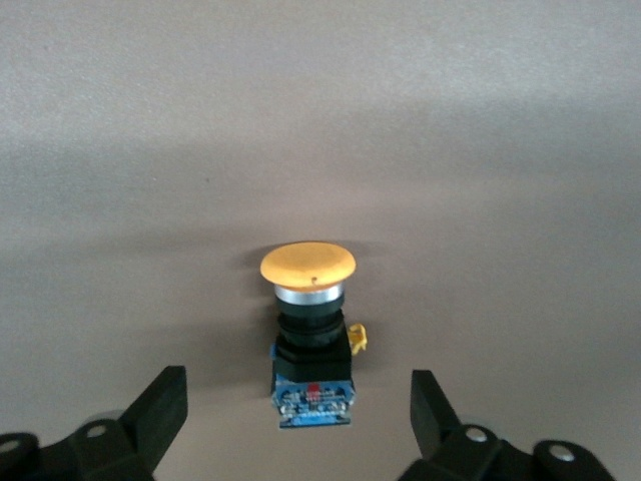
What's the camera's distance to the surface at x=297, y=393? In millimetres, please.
163 mm.
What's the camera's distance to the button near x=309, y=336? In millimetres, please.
157 mm.
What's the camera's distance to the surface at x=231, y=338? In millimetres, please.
185 mm.
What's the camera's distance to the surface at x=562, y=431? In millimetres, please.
217 mm.
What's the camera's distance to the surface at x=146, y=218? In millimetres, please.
165 mm.
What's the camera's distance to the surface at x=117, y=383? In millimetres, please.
187 mm.
